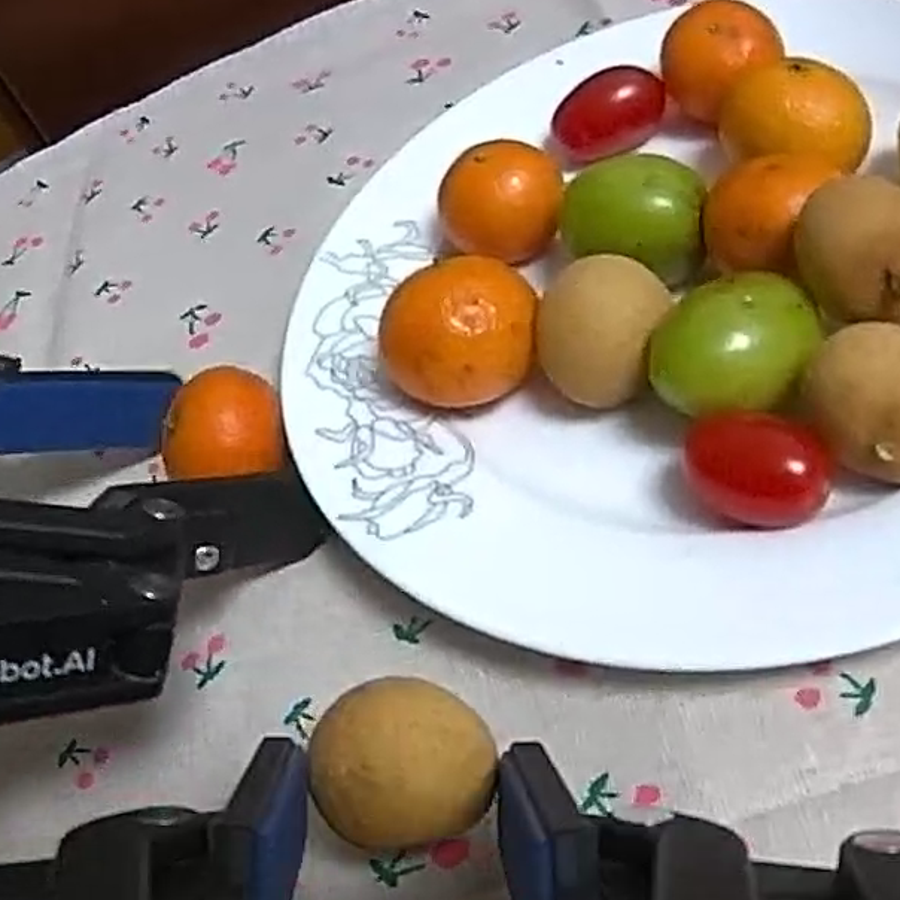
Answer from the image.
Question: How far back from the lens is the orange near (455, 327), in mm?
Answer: 212 millimeters

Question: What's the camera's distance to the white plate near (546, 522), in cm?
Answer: 20.1 centimeters

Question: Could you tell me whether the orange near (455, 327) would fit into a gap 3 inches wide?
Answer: Yep

